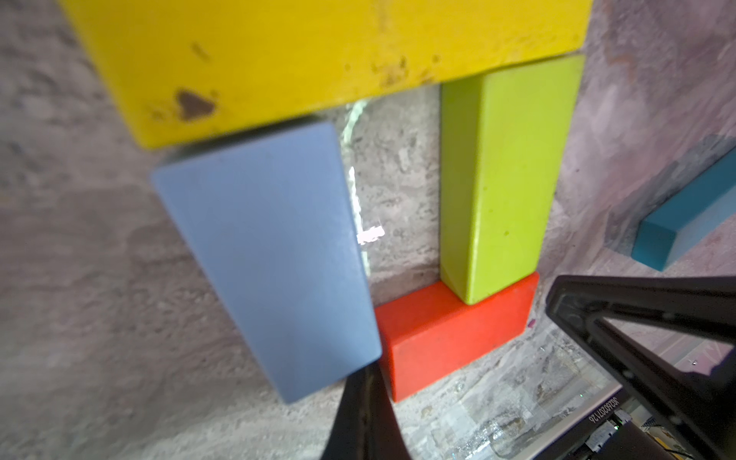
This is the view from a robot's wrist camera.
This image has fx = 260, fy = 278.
| depth order the point at x=536, y=148 vs the point at x=409, y=405 - farther | point at x=409, y=405 |
| depth order the blue block near x=262, y=255 vs the point at x=381, y=192 - farther | point at x=381, y=192 |
| depth order the point at x=174, y=416 vs the point at x=557, y=237 - farther | point at x=557, y=237 |
| depth order the point at x=120, y=31 vs the point at x=537, y=211 - farther | point at x=537, y=211 |
| the point at x=120, y=31 to the blue block near x=262, y=255 dist (cm) | 3 |
| true distance the point at x=174, y=416 to the point at x=381, y=192 (cm) | 8 |
